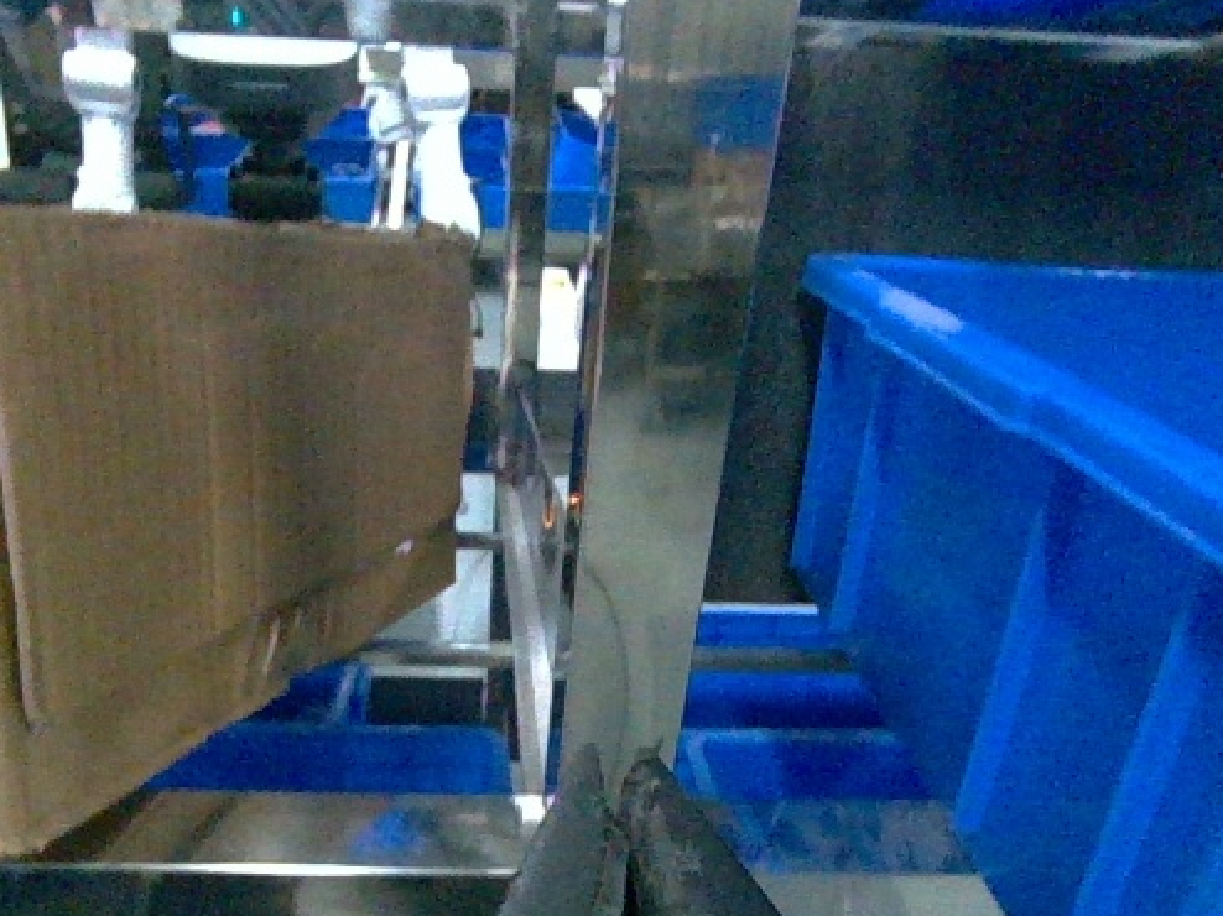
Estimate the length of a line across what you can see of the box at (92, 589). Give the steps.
True size: about 19.4 cm
Endpoints: (92, 211), (92, 815)
Apparent size = 815 - 211 = 604 px
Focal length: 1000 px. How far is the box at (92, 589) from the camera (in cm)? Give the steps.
Depth = focal length * true size / apparent size = 1000 * 19.4 / 604 = 32.1 cm
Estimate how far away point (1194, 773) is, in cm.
24.5
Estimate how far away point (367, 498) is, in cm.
48.2
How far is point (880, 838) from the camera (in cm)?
36.6
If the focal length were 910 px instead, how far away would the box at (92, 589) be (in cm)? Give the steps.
Depth = focal length * true size / apparent size = 910 * 19.4 / 604 = 29.2 cm
